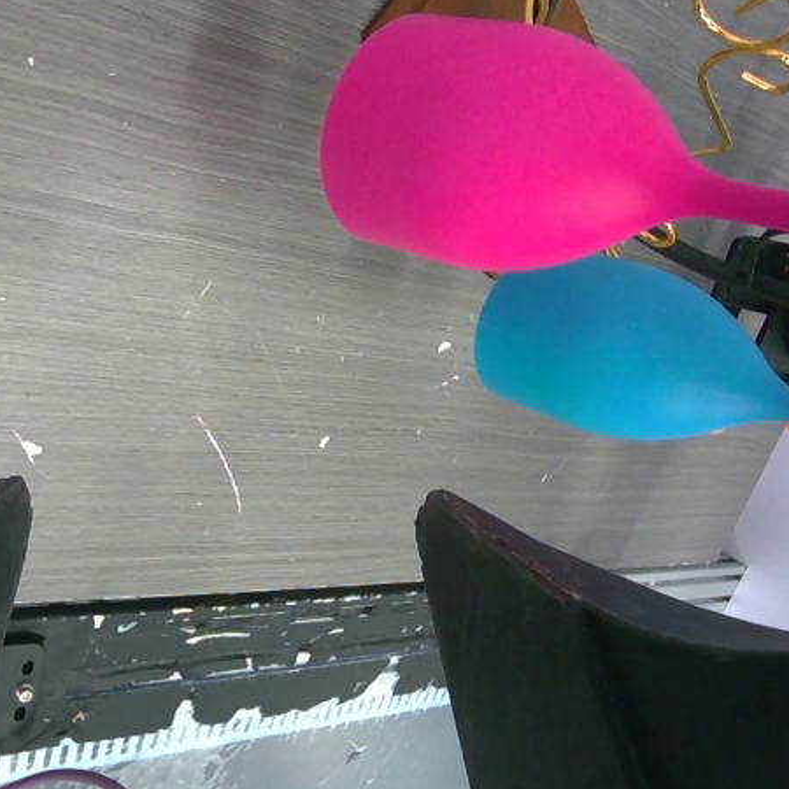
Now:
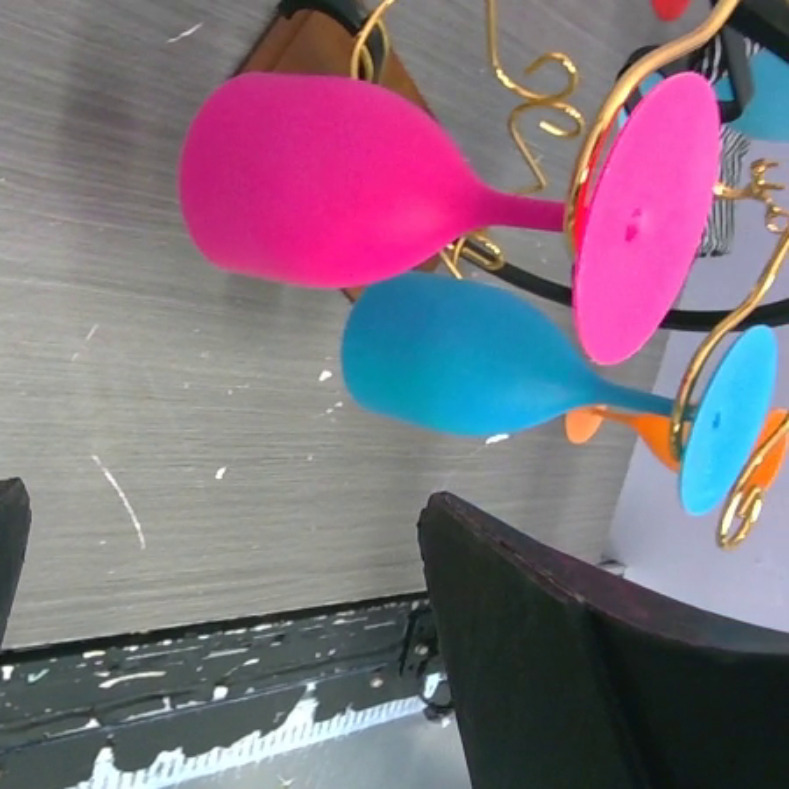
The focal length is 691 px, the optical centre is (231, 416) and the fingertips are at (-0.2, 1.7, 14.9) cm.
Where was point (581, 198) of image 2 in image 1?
out of view
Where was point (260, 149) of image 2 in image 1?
[423, 108]
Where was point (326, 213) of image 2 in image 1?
[497, 186]
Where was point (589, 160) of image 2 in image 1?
out of view
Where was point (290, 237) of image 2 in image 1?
[448, 211]
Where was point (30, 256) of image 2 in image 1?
[148, 207]
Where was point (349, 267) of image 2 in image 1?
[517, 251]
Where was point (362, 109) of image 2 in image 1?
[551, 64]
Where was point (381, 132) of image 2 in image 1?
[577, 95]
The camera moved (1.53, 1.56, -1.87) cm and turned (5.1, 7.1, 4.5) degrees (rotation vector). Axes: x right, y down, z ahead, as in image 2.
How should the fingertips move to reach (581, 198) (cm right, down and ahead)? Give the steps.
Same point in image 1: out of view, so can't triangulate
Estimated depth: about 16.6 cm
Right of the camera = (x - centre x) * depth / focal length = (581 - 231) * 16.6 / 691 = 8.4 cm
Down from the camera = (y - centre y) * depth / focal length = (198 - 416) * 16.6 / 691 = -5.2 cm
From the fingertips = (right, down, depth) - fingertips = (8.4, -5.2, 16.6) - (-0.2, 1.7, 14.9) = (8.6, -6.9, 1.7) cm
Would the fingertips close on that exact spot? no
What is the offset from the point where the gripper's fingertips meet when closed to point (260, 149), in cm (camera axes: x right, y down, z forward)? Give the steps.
Same point in image 1: (423, 108)
Lens distortion: small
Without the rotation = (423, 108) rotated by (-5.1, -7.1, -4.5) degrees = (308, 175)
Disparity in x = 308 - 260 = 48 px
Pixels from centre = 308 - 231 = 77 px
Depth = (focal length * move right - pixels from centre * move ahead) / disparity = (691 * 1.53 - 77 * (-1.87)) / 48 = (1057.23 - (-143.99)) / 48 = 1201.22 / 48 = 25.0 cm
Right of the camera = (x - centre x) * depth / focal length = (260 - 231) * 25.0 / 691 = 1.0 cm
Down from the camera = (y - centre y) * depth / focal length = (149 - 416) * 25.0 / 691 = -9.7 cm
From the fingertips = (right, down, depth) - fingertips = (1.0, -9.7, 25.0) - (-0.2, 1.7, 14.9) = (1.2, -11.4, 10.1) cm
Would the fingertips close on that exact spot? no
